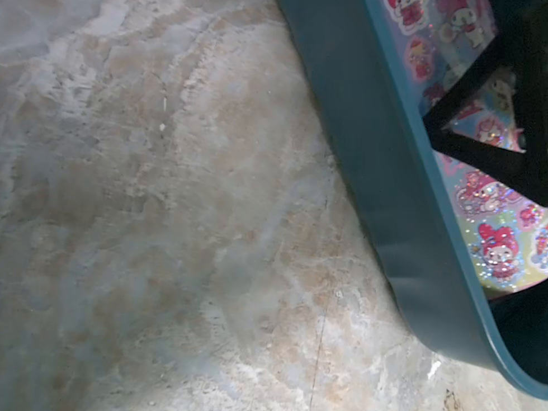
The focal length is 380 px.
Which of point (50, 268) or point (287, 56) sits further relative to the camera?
point (287, 56)

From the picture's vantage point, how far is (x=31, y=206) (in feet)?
0.459

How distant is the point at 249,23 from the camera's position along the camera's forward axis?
0.593 ft

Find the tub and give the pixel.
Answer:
(348, 133)

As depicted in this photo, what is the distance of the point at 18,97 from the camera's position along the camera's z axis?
0.476ft

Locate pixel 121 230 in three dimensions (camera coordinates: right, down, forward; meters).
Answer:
(-0.051, 0.009, 0.147)

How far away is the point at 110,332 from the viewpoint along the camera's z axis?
0.139 m

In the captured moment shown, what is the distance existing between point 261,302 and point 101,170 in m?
0.073

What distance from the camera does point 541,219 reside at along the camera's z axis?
17.5 centimetres

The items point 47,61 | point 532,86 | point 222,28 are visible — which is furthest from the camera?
point 222,28

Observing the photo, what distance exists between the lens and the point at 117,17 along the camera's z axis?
16.1 cm

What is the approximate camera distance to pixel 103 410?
0.134 metres

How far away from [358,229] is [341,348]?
0.176 ft

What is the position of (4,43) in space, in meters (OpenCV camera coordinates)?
(-0.083, -0.047, 0.147)

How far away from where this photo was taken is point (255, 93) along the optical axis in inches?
6.91

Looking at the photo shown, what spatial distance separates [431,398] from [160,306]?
0.463ft

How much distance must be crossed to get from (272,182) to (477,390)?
0.161 metres

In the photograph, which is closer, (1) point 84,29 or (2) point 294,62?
(1) point 84,29
